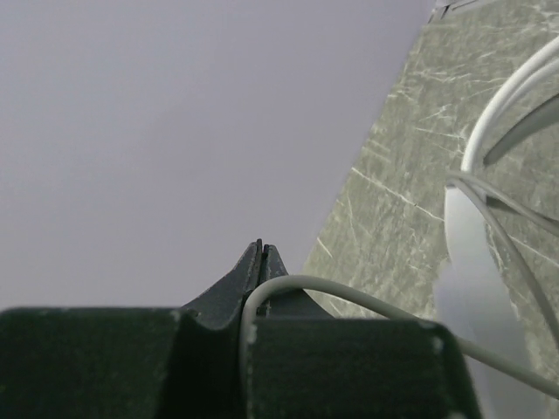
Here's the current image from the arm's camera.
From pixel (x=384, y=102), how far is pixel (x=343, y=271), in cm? 34.5
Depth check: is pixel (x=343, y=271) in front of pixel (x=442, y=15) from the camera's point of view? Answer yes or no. Yes.
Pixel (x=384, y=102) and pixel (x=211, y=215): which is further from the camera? pixel (x=384, y=102)
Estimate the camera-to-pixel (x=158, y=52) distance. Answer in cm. 46.7
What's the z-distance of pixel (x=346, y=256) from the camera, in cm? 57.3
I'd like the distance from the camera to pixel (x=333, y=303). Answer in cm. 54.9
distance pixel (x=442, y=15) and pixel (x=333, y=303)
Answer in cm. 58.6
